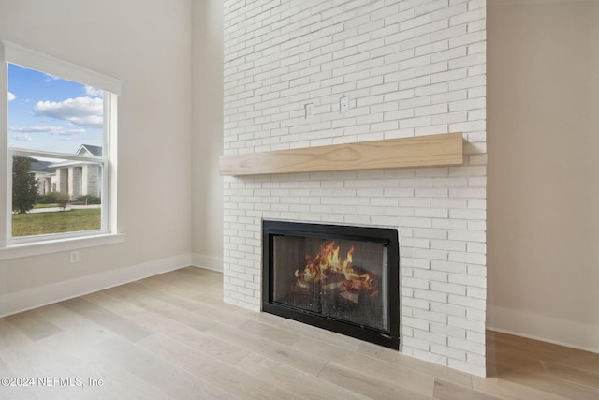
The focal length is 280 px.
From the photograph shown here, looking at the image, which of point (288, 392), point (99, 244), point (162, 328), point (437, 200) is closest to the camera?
point (288, 392)

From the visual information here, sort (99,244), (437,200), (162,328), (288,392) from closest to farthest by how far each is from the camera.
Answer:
(288,392), (437,200), (162,328), (99,244)

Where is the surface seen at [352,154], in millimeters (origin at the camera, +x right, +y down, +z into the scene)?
(369, -320, 1941)

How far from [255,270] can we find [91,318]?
1.42 m

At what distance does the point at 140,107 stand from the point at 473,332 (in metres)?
3.96

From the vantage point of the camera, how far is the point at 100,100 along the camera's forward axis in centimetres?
315

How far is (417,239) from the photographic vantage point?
1.84 m

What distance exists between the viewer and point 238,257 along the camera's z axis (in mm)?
2680

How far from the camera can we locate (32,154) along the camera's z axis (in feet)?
8.63

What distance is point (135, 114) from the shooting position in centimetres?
335

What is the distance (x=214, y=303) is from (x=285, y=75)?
2.21 meters

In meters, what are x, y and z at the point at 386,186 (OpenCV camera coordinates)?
(0.61, -0.09, 1.95)

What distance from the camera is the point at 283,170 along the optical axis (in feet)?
7.41

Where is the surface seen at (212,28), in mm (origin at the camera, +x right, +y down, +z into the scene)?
(-1183, -2340, 3803)

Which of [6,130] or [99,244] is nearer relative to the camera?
[6,130]

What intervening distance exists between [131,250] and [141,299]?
82cm

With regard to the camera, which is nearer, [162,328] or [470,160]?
[470,160]

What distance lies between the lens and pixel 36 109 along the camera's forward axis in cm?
271

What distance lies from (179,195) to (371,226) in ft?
9.64

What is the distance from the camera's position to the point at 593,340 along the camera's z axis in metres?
1.89

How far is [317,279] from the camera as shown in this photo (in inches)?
92.4

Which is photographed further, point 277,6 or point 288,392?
point 277,6

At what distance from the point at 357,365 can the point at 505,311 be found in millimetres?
1320
